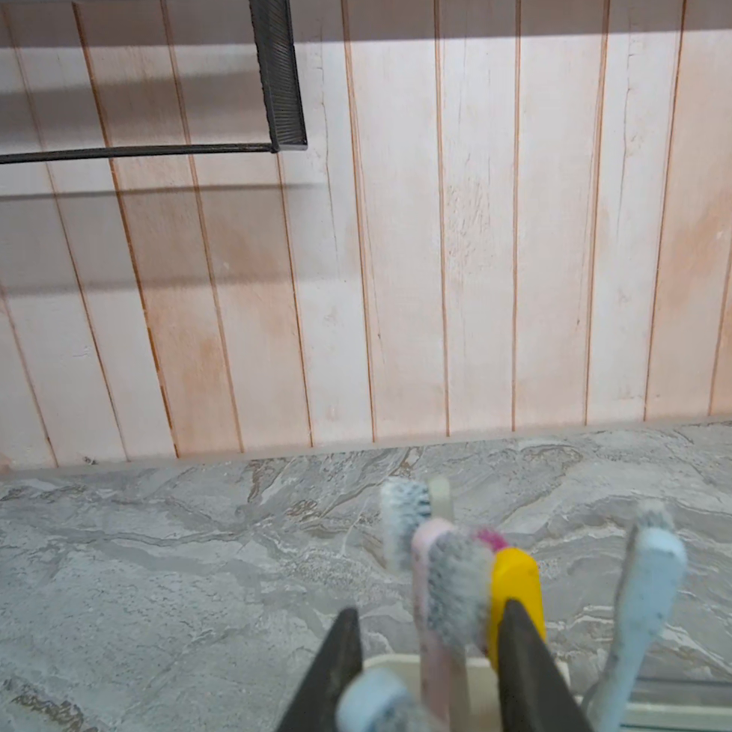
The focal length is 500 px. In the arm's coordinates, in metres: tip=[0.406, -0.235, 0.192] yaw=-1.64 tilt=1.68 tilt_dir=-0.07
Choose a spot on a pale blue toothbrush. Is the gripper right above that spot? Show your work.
Pale blue toothbrush: at (382, 721)
Where the gripper would land: (430, 621)
Gap right in the image: about -0.006 m
Gap up in the image: about -0.026 m
Image right, in the arm's axes = (cos(yaw), sin(yaw)) = (cos(-1.64), sin(-1.64)) = (-0.069, -0.998)
Image up, in the arm's axes = (-sin(yaw), cos(yaw)) = (0.998, -0.069)
Move = gap right * image right + gap up * image up = -0.006 * (-0.069, -0.998) + (-0.026) * (0.998, -0.069) = (-0.026, 0.008) m
Target = tip + move = (0.406, -0.235) + (-0.026, 0.008) = (0.380, -0.227) m
Distance to move = sqrt((-0.026)^2 + 0.008^2) = 0.027 m
Lined up (within 0.02 m)? 0.027 >= 0.02, so no
